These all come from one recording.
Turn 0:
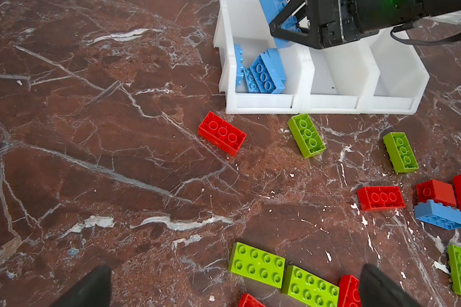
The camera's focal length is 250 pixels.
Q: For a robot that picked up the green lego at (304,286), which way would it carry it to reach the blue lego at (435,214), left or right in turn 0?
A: right
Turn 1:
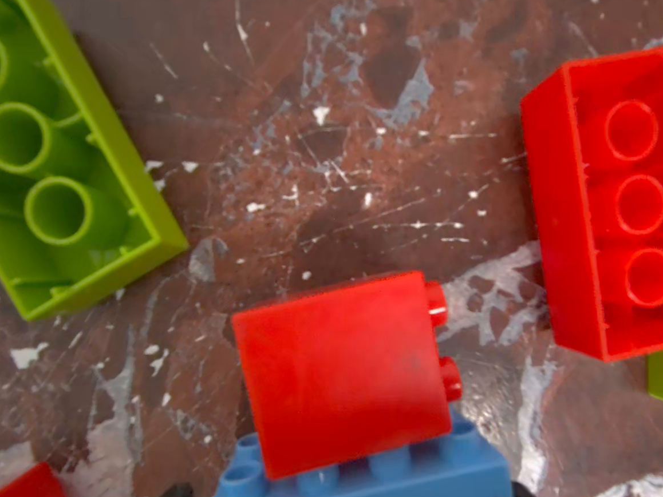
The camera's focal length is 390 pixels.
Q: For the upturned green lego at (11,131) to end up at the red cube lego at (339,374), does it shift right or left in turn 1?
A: right
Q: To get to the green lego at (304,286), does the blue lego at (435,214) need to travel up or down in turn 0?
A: down
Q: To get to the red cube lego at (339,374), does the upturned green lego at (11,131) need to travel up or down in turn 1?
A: down
